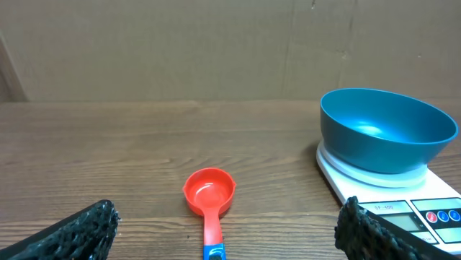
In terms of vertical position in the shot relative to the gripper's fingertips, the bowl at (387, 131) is further up.
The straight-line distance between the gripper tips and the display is 0.273 m.
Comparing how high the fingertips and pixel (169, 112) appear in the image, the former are lower.
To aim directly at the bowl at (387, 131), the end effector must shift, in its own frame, down.
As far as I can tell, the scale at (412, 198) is 0.292 m from the camera.
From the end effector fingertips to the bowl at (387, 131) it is 0.391 m.
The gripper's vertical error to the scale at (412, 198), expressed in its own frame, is 0.134 m down.
